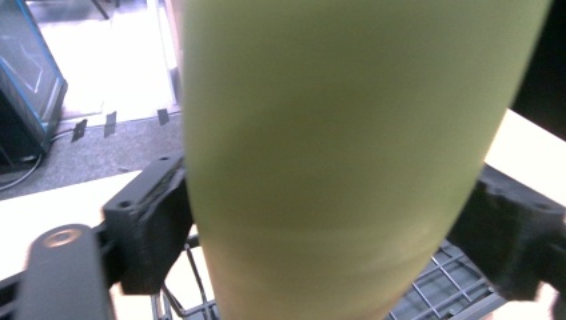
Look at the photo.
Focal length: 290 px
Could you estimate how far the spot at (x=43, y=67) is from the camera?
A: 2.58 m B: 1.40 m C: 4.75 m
B
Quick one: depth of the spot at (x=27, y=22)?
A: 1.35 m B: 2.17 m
A
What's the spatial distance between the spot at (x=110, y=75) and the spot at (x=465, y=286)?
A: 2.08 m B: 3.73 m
A
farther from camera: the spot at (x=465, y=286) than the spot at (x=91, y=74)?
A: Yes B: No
B
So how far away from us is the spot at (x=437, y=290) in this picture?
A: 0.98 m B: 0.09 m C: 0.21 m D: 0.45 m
C
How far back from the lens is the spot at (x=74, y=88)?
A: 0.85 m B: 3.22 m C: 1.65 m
C
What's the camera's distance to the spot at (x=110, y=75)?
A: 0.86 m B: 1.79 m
B
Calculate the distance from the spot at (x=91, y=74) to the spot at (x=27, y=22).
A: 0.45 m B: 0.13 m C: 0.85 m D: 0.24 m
A
